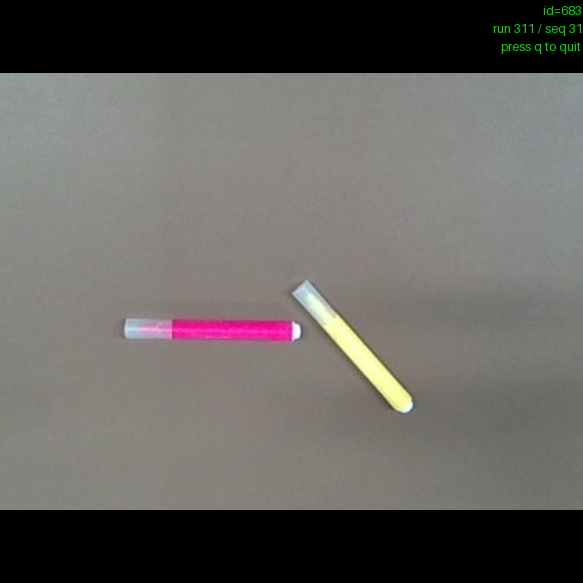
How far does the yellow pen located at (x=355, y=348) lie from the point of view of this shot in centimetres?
50.3 cm.

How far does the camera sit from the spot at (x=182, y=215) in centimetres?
47.7 cm.

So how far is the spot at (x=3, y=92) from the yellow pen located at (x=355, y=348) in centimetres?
32.2 cm.

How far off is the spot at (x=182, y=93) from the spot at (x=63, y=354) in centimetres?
21.8 cm.

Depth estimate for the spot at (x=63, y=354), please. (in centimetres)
49.0 cm.

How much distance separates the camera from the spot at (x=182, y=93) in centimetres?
46.0 cm.

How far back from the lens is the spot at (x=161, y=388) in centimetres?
50.2 cm.

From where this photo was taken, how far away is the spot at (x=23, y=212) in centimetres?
46.7 cm.

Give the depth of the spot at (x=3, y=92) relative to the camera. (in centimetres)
44.9 cm.

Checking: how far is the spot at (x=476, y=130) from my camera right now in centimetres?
48.3 cm.

